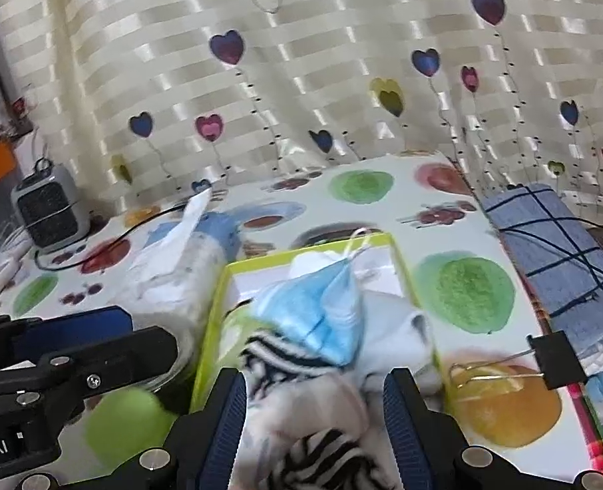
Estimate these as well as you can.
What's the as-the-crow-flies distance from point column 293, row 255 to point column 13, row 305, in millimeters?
441 millimeters
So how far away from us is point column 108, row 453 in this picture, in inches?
7.3 inches
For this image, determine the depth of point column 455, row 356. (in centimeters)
26.6 centimeters
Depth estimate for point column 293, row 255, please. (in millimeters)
366 millimeters
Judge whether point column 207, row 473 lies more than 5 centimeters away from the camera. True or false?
true
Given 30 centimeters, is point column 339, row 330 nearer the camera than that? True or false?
true
